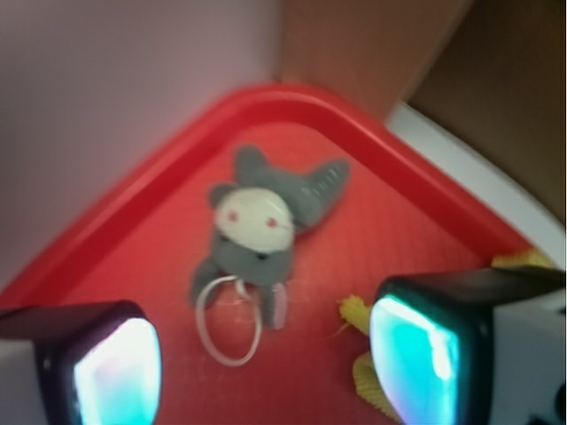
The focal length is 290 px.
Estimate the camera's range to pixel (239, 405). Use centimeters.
12.2

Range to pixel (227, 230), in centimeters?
11.8

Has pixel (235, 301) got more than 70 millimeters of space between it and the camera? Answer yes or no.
yes

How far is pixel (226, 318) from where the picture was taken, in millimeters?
133

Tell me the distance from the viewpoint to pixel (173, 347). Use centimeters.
12.8

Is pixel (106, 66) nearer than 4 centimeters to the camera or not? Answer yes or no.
no

